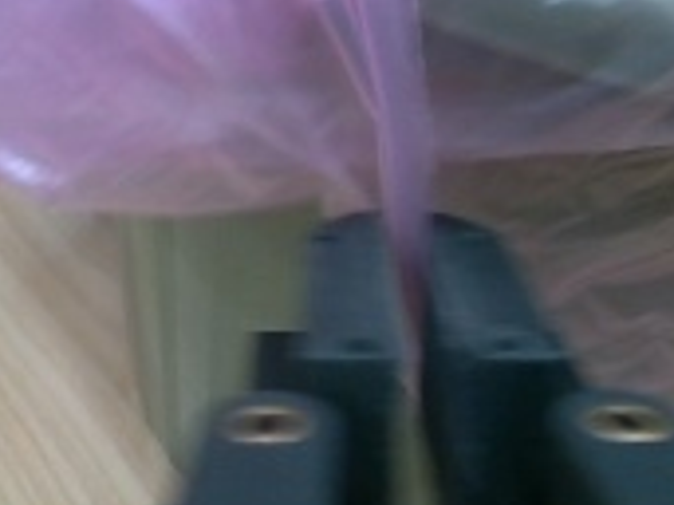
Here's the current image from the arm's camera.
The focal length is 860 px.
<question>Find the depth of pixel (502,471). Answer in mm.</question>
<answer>It's 78 millimeters away.</answer>
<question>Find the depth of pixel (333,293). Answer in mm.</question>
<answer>It's 89 millimeters away.</answer>
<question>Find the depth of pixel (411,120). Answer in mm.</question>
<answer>It's 109 millimeters away.</answer>
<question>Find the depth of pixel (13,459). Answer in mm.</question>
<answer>It's 247 millimeters away.</answer>
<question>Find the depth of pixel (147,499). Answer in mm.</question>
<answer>It's 247 millimeters away.</answer>
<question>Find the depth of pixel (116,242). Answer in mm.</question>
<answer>It's 306 millimeters away.</answer>
